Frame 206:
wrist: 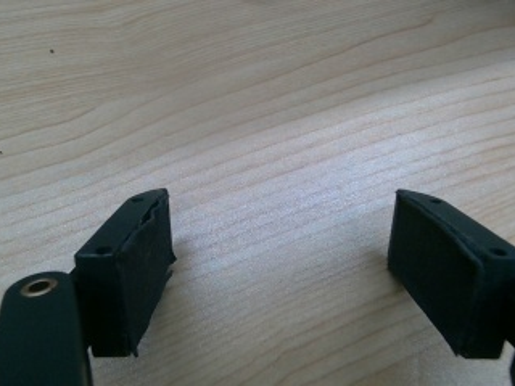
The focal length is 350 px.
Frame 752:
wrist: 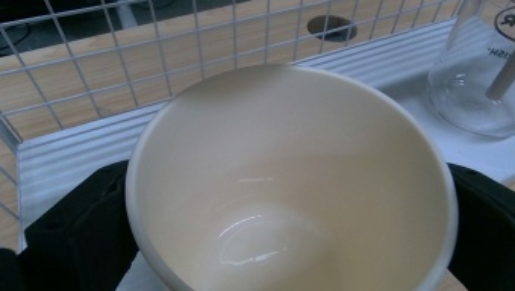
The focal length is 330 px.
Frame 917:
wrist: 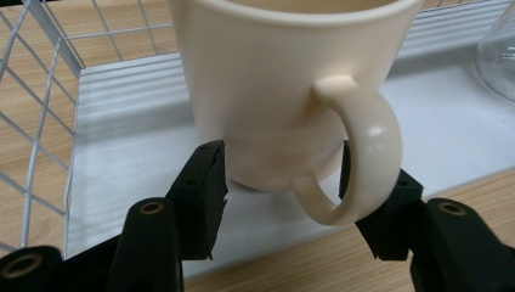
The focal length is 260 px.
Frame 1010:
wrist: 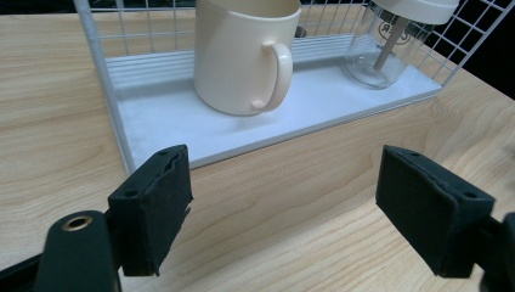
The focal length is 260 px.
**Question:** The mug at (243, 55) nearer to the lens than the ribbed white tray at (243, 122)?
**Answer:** yes

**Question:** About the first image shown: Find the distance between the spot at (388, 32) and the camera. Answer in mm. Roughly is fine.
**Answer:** around 162 mm

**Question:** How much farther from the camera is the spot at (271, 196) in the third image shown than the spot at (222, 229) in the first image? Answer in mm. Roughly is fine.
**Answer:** 21 mm

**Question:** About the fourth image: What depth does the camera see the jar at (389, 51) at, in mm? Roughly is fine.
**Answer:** around 277 mm

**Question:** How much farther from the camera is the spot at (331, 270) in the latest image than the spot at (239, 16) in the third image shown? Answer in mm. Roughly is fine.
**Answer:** 126 mm

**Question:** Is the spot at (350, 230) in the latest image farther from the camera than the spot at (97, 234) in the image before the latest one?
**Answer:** yes

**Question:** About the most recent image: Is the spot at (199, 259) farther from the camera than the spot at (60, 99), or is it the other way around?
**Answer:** the spot at (60, 99)

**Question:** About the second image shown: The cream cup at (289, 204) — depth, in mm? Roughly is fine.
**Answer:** around 137 mm

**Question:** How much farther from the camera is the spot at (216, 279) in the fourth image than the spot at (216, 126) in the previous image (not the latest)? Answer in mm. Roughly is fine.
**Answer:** 74 mm

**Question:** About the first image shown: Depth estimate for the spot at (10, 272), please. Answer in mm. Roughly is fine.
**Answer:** around 103 mm

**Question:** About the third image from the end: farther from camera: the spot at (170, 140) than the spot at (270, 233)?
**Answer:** no

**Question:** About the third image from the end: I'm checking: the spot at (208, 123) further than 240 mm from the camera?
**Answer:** no

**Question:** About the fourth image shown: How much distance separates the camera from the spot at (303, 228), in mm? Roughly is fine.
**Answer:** around 200 mm

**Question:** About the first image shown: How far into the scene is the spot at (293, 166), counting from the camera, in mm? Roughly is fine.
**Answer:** around 124 mm

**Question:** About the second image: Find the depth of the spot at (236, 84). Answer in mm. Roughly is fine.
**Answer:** around 100 mm

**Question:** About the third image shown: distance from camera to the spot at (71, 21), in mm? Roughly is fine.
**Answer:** around 238 mm

